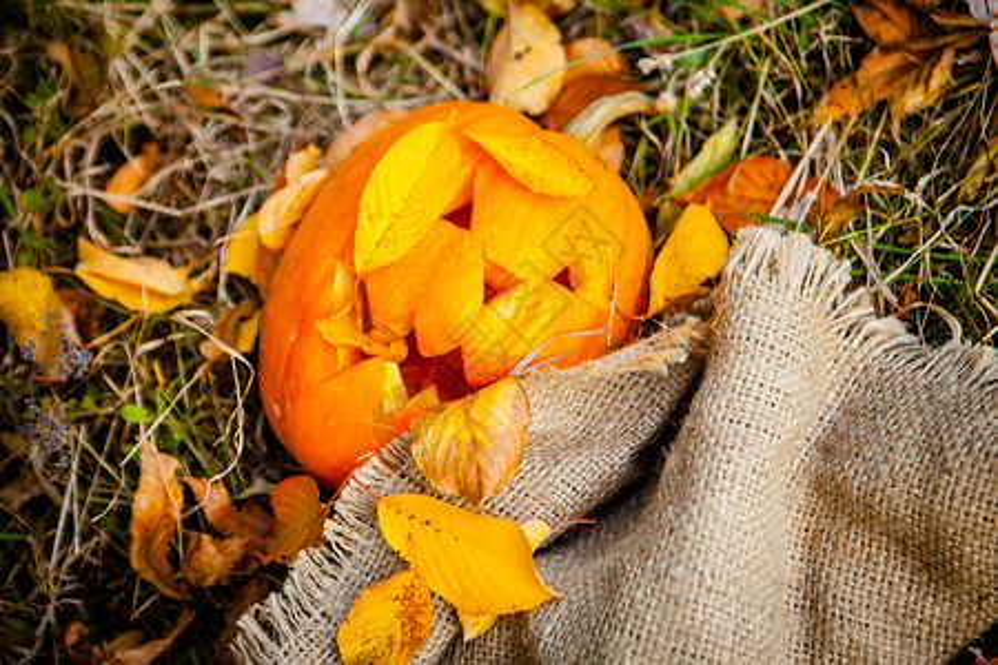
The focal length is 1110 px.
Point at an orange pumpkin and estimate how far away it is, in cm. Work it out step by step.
Position in the image: (442, 275)
Endpoints: (265, 395), (610, 169)
Apparent size = √((610 − 265)² + (395 − 169)²) = 412 px
Real size ≈ 17.3 cm
Distance from the camera = focal length × real size / apparent size = 1110 × 17.3 / 412 = 46.6 cm
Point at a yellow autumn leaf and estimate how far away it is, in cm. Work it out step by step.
Position in the image: (464, 555)
Endpoints: (378, 504), (546, 599)
Apparent size = √((546 − 378)² + (599 − 504)²) = 193 px
Real size ≈ 7.8 cm
Distance from the camera = focal length × real size / apparent size = 1110 × 7.8 / 193 = 44.9 cm
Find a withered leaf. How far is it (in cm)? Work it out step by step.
Position in the image: (156, 519)
Endpoints: (147, 440), (165, 595)
Apparent size = √((165 − 147)² + (595 − 440)²) = 156 px
Real size ≈ 7.5 cm
Distance from the camera = focal length × real size / apparent size = 1110 × 7.5 / 156 = 53.4 cm
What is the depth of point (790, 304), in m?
0.460
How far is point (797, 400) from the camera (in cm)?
45.5
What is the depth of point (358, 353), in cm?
47.0
